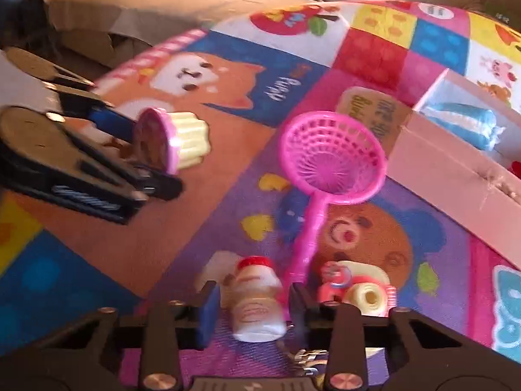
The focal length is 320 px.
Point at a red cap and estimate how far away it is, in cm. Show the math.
Pixel: (254, 260)
Edges: (237, 264), (271, 262)
Size in the image = sqrt((271 - 237)^2 + (264 - 262)^2) = 34 px
Actual size: about 1.9 cm
Depth = focal length * actual size / size in the image = 320 * 1.9 / 34 = 17.9 cm
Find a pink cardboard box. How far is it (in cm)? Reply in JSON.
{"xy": [474, 180], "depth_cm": 20.2}
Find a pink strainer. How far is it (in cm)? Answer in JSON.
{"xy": [330, 155], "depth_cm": 25.6}
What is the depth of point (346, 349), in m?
0.068
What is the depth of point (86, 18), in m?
1.195
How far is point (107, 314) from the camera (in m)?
0.083
